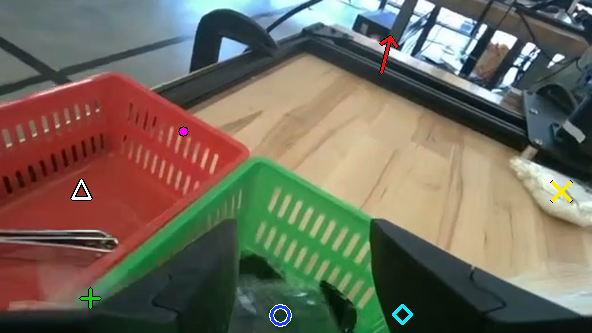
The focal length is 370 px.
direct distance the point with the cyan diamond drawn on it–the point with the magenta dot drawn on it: 7.1 in
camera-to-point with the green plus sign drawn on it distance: 4.8 in
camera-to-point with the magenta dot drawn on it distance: 8.9 in
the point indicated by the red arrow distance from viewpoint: 69.2 in
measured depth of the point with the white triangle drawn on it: 8.8 in
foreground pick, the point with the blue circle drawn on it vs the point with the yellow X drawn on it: the point with the blue circle drawn on it
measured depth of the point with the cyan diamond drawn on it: 3.3 in
